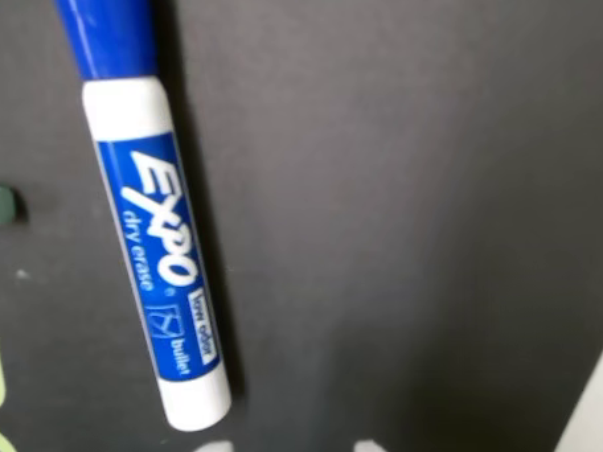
How far into the scene is pixel (35, 284), counting from the camera? -> 5.3 in
Figure out whether the marker at (151, 210) or pixel (233, 436) is nearer the camera. -> the marker at (151, 210)
Which is farther out, pixel (208, 17) or pixel (470, 321)? -> pixel (470, 321)
Please report the distance between the lens and pixel (327, 4). -> 4.0 in
Tell me how far into the scene pixel (172, 279) sits, measured from the camera. -> 4.4 in
